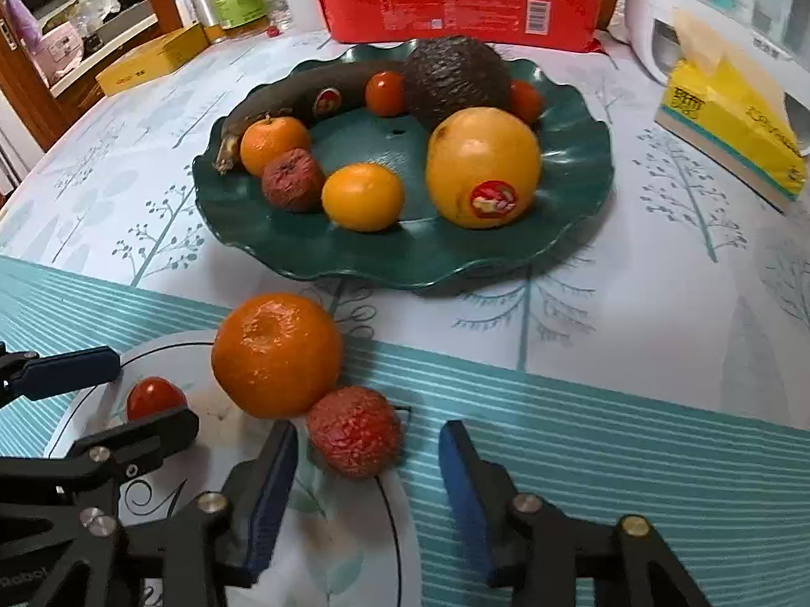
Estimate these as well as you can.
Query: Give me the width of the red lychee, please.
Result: 0.027 m
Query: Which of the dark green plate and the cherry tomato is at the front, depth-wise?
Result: the cherry tomato
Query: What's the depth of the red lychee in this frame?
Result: 0.108 m
